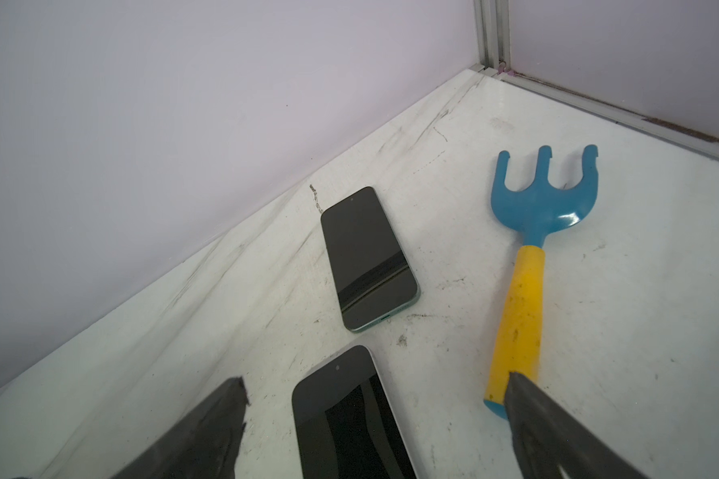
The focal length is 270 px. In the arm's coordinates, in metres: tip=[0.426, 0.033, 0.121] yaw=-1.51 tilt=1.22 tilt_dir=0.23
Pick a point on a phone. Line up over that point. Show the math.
Phone: at (377, 287)
Going straight down, the gripper lands at: (444, 435)
Error right in the image ≈ -0.039 m
Error up in the image ≈ 0.101 m
Image right, in the arm's axes = (cos(yaw), sin(yaw)) = (cos(-1.51), sin(-1.51)) = (0.061, -0.998)
Image up, in the arm's axes = (-sin(yaw), cos(yaw)) = (0.998, 0.061)
Move = error right × image right + error up × image up = -0.039 × (0.061, -0.998) + 0.101 × (0.998, 0.061) = (0.098, 0.045) m
Goal = tip + move = (0.426, 0.033) + (0.098, 0.045) = (0.524, 0.078) m
Length of the move = √(0.098² + 0.045²) = 0.108 m
Lined up before the move (within 0.02 m)? 0.108 ≥ 0.02, so no
